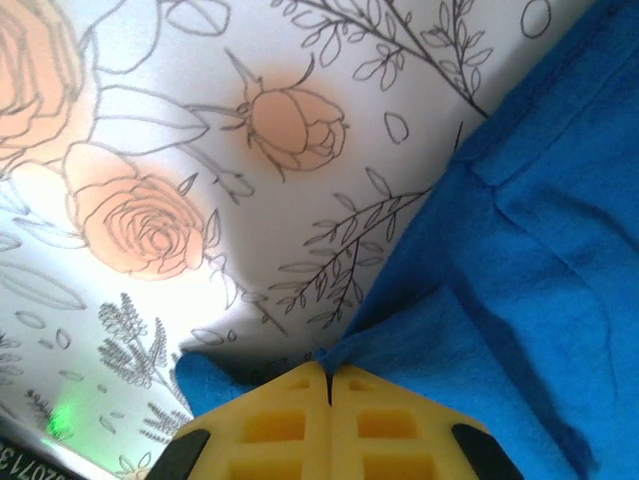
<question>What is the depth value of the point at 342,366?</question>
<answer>Close to 3 in.</answer>
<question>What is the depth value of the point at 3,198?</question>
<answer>Close to 3 in.</answer>
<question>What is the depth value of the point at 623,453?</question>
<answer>Close to 6 in.</answer>
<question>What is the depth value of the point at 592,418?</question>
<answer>Close to 5 in.</answer>
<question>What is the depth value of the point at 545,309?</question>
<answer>Close to 4 in.</answer>
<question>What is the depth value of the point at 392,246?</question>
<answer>Close to 4 in.</answer>
